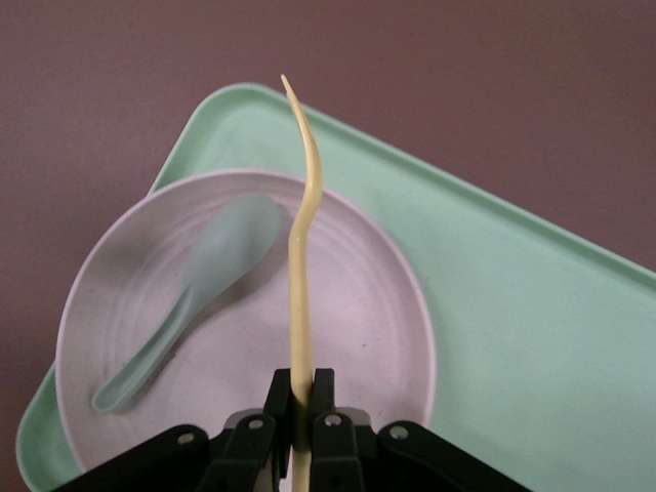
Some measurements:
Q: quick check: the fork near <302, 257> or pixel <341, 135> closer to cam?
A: Should be the fork near <302, 257>.
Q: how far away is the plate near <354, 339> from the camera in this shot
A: I'd say 21.5cm.
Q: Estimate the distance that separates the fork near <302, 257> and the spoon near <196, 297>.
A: It comes to 8.5cm.
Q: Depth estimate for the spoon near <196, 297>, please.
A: That's 21.6cm.
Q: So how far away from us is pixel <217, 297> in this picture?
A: 22.7cm from the camera.
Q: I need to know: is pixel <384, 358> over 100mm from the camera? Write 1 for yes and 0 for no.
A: 1
